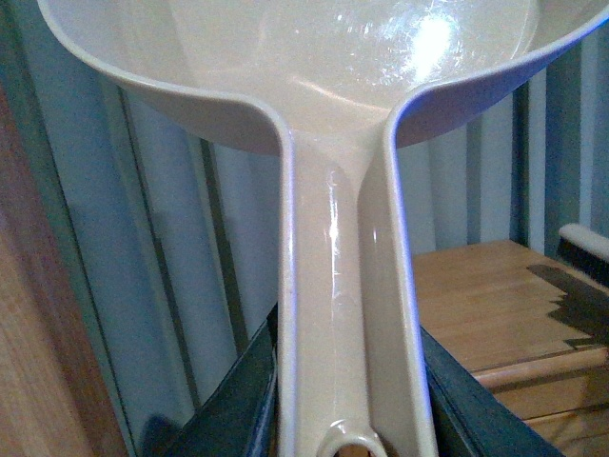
Depth of the point at [352, 427] from the viewer? Reply in plain English.
Depth: 0.078m.
the camera and the point at [374, 103] less than 0.4m apart? Yes or no?
yes
What is the direct line distance between the point at [436, 56] and the point at [374, 103]? Reply in plain English.
roughly 0.036m
Please identify which of the point at [72, 182] and the point at [485, 369] is nearest the camera. Reply in plain English.
The point at [485, 369], I think.
In the actual world, the point at [352, 427] is how far from the point at [393, 128]? Reply in plain English.
Looks like 0.067m.
Do you think the point at [436, 56] or the point at [393, 128] is closer to the camera? Reply in plain English.
The point at [393, 128].
